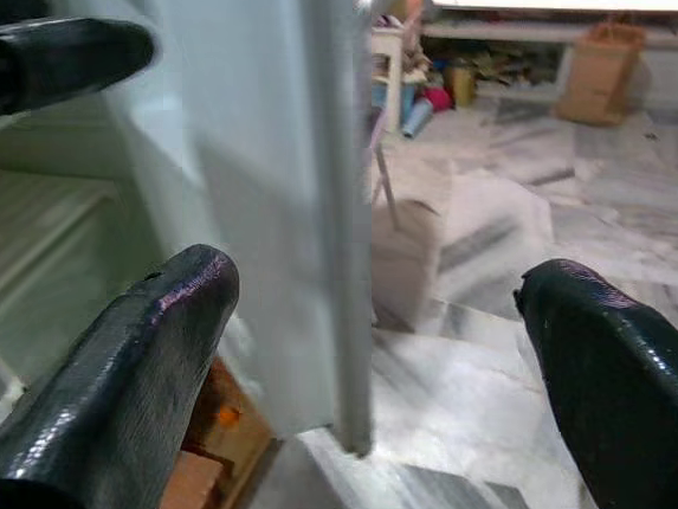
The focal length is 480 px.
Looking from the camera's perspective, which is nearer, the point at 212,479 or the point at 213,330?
the point at 213,330

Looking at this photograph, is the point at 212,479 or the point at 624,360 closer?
the point at 624,360

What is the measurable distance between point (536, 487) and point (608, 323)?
932 millimetres

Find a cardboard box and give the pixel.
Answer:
[599, 65]

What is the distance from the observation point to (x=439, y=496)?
33.23 inches

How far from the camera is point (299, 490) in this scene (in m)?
0.854

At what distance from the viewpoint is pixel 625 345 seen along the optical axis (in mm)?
69

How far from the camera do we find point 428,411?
0.965m

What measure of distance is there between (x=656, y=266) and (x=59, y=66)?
4.837ft

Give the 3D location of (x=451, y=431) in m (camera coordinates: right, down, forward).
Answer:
(0.218, 0.345, 0.932)

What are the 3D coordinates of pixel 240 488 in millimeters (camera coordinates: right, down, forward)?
(-168, 398, 809)

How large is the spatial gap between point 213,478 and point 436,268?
77.2cm

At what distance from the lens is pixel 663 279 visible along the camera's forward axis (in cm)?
125.1

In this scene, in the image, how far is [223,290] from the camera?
4.00 inches

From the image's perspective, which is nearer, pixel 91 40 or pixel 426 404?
pixel 91 40

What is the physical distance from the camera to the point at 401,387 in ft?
3.313

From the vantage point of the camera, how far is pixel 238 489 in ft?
2.647

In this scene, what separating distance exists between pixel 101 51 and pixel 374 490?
847 mm
